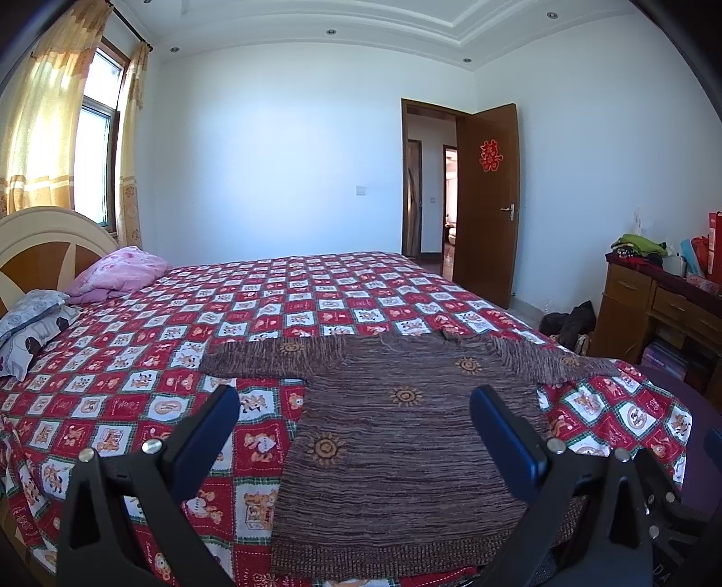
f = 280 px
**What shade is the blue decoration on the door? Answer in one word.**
Red

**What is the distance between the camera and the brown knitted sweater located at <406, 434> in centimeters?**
36 centimetres

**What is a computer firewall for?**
Blocking unwanted network traffic

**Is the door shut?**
No, the door is standing open.

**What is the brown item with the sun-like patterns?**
It is a knitted sweater laid out flat.

